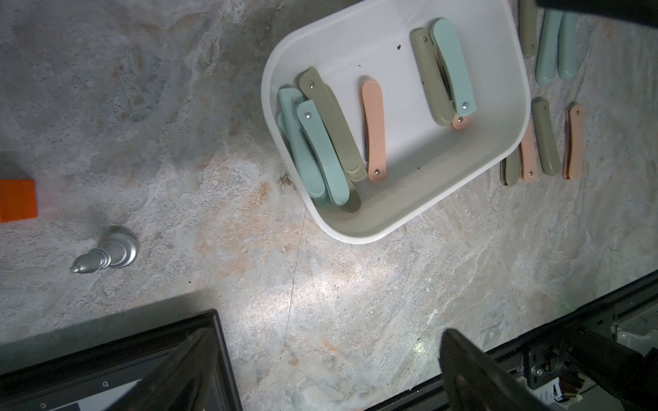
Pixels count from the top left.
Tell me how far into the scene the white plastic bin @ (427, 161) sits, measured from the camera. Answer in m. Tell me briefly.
Roughly 0.271 meters from the viewpoint.

